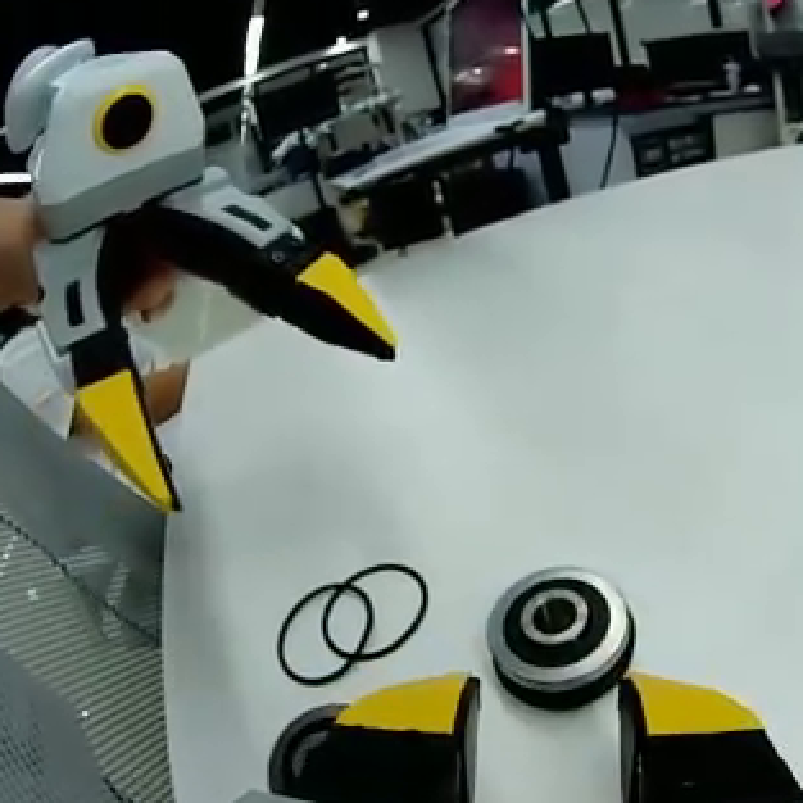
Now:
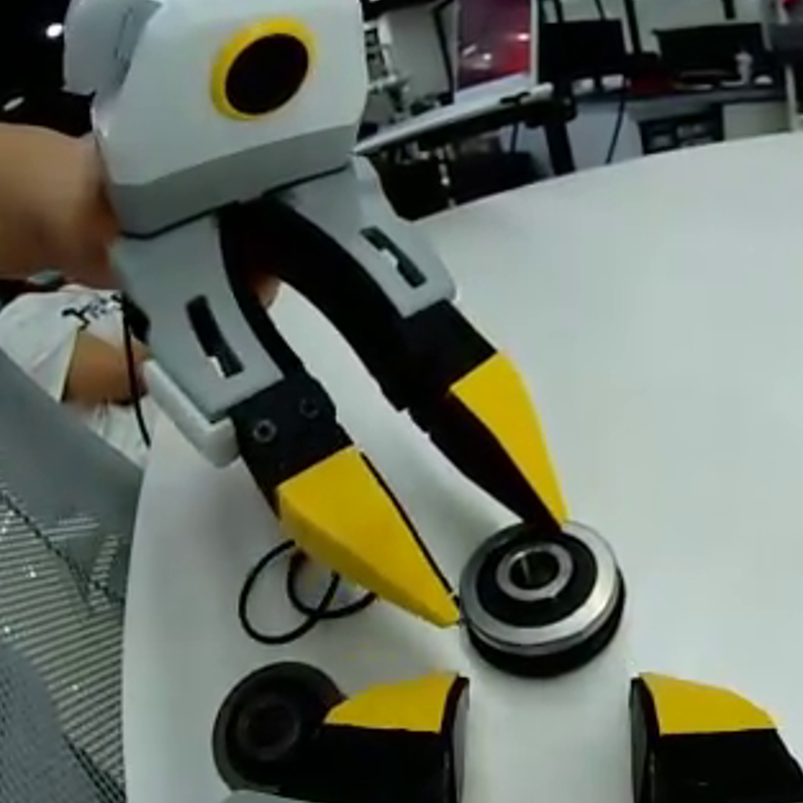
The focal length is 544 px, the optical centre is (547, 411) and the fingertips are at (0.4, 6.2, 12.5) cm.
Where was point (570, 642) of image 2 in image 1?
[587, 679]
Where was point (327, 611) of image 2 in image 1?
[363, 654]
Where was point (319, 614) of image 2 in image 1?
[356, 657]
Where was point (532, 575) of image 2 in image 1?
[552, 621]
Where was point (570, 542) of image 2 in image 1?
[585, 589]
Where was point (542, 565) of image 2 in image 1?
[561, 611]
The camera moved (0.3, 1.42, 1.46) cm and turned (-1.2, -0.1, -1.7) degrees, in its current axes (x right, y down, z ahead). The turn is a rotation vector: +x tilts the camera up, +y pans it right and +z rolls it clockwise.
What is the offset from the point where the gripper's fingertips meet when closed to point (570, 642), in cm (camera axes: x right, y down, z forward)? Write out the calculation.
Match in image 1: (587, 679)
Lens distortion: too large to triangulate
Depth by eye ≈ 11.8 cm
Right of the camera ≈ 0.5 cm
Down from the camera ≈ 5.3 cm
Offset = (right, down, depth) - fingertips = (0.5, 5.3, 11.8) - (0.4, 6.2, 12.5) = (0.1, -0.9, -0.7) cm
Is that point where the fingertips would close? yes
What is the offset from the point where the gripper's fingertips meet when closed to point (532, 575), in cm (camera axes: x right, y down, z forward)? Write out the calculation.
Match in image 1: (552, 621)
Lens distortion: too large to triangulate
Depth by eye ≈ 13.2 cm
Right of the camera = (x - centre x) × depth / focal length = (532 - 547) × 13.2 / 544 = -0.4 cm
Down from the camera = (y - centre y) × depth / focal length = (575 - 411) × 13.2 / 544 = 4.0 cm
Offset = (right, down, depth) - fingertips = (-0.4, 4.0, 13.2) - (0.4, 6.2, 12.5) = (-0.8, -2.2, 0.7) cm
Is that point where the fingertips would close? no
